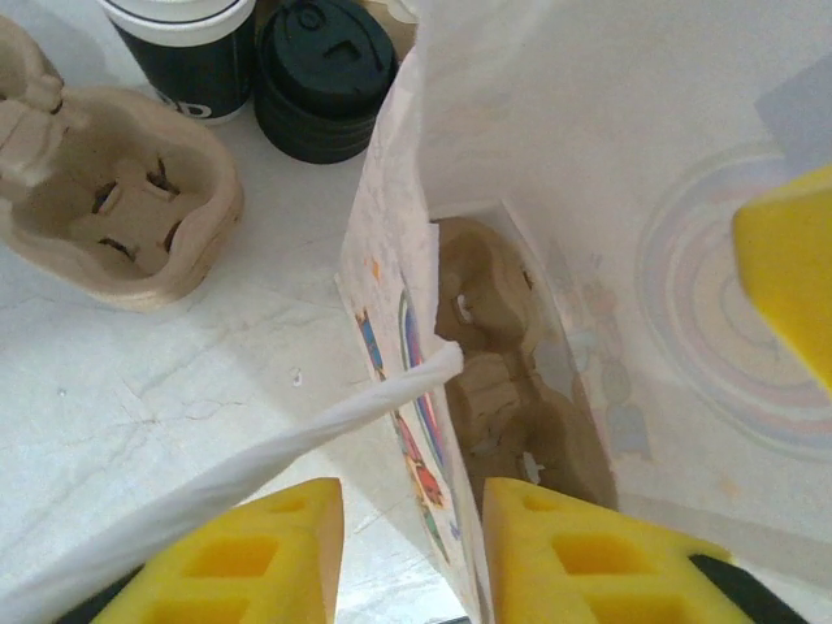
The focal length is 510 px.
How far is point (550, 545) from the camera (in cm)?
6.8
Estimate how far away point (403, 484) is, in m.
0.330
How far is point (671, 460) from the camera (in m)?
0.263
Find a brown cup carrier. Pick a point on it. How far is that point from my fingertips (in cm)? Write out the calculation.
Where the fingertips would meet: pixel (412, 507), depth ≈ 9.3 cm
Brown cup carrier: pixel (122, 194), depth ≈ 30.1 cm
Ahead = object depth − fingertip depth = 30.1 − 9.3 = 20.8 cm
Right of the fingertips ≈ -17.1 cm
Down from the fingertips ≈ -10.6 cm
Straight-line distance = √(ahead² + right² + down²) = √(20.8² + (-17.1)² + (-10.6)²) = 28.9 cm
